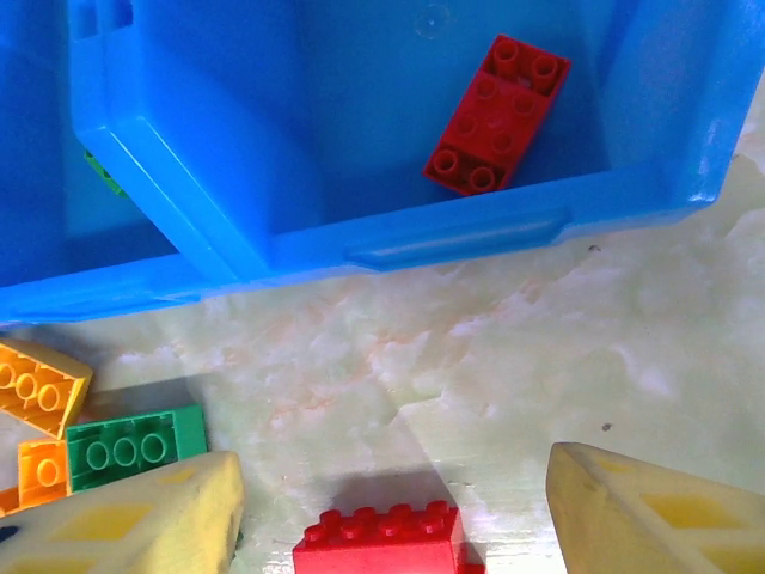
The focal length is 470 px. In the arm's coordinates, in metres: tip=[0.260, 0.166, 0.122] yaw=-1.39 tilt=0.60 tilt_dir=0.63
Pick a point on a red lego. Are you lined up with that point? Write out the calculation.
Red lego: at (497, 118)
Spot straight below the gripper: (466, 396)
Gap right in the image ≈ 0.020 m
Gap up in the image ≈ 0.110 m
Image right, in the arm's axes = (cos(yaw), sin(yaw)) = (cos(-1.39), sin(-1.39)) = (0.180, -0.984)
Image up, in the arm's axes = (-sin(yaw), cos(yaw)) = (0.984, 0.180)
Move = gap right × image right + gap up × image up = 0.020 × (0.180, -0.984) + 0.110 × (0.984, 0.180) = (0.112, 0.000) m
Goal = tip + move = (0.260, 0.166) + (0.112, 0.000) = (0.372, 0.166) m
Distance to move = √(0.112² + 0.000²) = 0.112 m
Lined up (within 0.02 m)? 0.112 ≥ 0.02, so no
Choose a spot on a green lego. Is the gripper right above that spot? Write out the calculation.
Green lego: at (115, 449)
Spot straight below the gripper: (466, 396)
Gap right in the image ≈ -0.161 m
Gap up in the image ≈ -0.024 m
Image right, in the arm's axes = (cos(yaw), sin(yaw)) = (cos(-1.39), sin(-1.39)) = (0.180, -0.984)
Image up, in the arm's axes = (-sin(yaw), cos(yaw)) = (0.984, 0.180)
Move = gap right × image right + gap up × image up = -0.161 × (0.180, -0.984) + (-0.024) × (0.984, 0.180) = (-0.053, 0.154) m
Goal = tip + move = (0.260, 0.166) + (-0.053, 0.154) = (0.207, 0.320) m
Distance to move = √((-0.053)² + 0.154²) = 0.163 m
Lined up (within 0.02 m)? 0.163 ≥ 0.02, so no
